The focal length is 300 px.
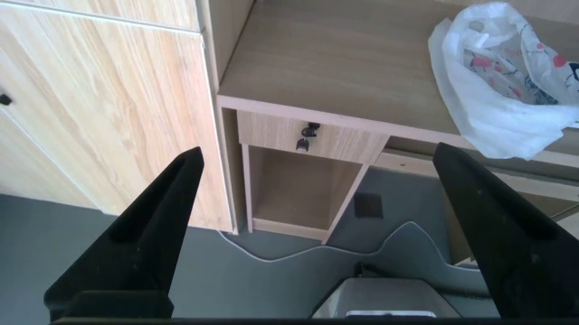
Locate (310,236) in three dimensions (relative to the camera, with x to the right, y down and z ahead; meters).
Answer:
(0.078, 0.243, 1.074)

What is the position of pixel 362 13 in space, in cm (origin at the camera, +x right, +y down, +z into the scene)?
(16.7, -35.1, 67.8)

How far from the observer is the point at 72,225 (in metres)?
1.095

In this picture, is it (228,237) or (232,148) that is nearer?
(232,148)

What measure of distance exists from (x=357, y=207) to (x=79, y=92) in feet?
3.092

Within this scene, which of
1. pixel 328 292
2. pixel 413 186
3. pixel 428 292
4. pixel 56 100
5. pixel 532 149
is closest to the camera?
pixel 532 149

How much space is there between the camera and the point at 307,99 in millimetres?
506

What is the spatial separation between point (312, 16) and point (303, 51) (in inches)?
5.10

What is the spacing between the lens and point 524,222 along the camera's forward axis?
8.7 centimetres

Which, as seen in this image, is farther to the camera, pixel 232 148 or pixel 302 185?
pixel 302 185

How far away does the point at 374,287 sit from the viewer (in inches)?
34.07

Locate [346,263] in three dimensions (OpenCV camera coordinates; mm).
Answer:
(203, 337, 1064)

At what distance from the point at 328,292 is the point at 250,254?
30.0 centimetres

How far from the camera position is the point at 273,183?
3.556 feet

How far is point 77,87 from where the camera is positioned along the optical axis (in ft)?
1.754

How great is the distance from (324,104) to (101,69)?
0.370 meters

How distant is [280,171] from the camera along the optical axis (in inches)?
43.97

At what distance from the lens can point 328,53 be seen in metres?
0.583

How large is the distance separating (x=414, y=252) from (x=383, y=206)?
19.9 cm

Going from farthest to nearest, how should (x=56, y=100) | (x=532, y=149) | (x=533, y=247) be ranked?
(x=56, y=100) > (x=532, y=149) > (x=533, y=247)

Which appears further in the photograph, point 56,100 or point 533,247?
point 56,100

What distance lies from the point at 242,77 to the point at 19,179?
3.002 ft

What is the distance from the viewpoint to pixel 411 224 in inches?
45.05
